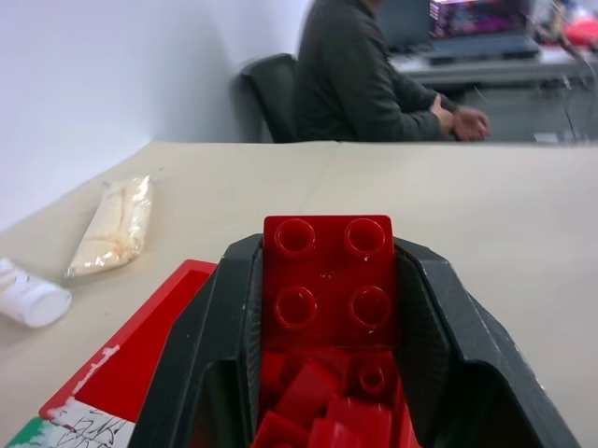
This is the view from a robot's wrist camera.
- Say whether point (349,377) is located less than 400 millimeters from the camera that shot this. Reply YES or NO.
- YES.
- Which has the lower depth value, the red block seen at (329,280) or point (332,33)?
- The red block seen at (329,280).
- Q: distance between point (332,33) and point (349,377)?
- 806 millimeters.
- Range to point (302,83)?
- 918 millimeters.
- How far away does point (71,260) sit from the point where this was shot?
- 429 millimeters.
